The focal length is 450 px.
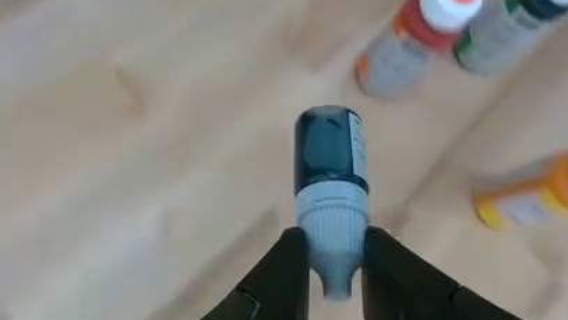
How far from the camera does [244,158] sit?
0.27 m

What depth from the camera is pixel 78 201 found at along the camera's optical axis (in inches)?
9.70

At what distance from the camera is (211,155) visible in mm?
269

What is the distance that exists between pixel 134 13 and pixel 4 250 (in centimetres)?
15.3

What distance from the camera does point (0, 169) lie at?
24.2 centimetres

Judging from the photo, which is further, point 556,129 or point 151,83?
point 556,129

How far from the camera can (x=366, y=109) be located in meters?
0.30

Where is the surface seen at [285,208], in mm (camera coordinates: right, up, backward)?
(1, -29, -270)

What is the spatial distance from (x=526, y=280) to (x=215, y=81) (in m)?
0.24

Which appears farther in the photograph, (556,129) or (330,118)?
(556,129)

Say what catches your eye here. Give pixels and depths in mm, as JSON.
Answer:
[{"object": "small food coloring bottle", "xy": [330, 150], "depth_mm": 111}]

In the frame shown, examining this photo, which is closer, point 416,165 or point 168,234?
point 168,234

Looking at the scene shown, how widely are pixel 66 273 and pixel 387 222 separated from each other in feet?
0.60

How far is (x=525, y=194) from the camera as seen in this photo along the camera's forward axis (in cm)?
25.3

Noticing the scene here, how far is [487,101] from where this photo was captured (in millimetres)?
322

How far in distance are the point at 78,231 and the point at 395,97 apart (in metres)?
0.21

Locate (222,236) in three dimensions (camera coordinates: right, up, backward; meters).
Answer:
(-0.035, -0.044, -0.258)

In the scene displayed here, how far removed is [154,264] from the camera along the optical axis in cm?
24.6
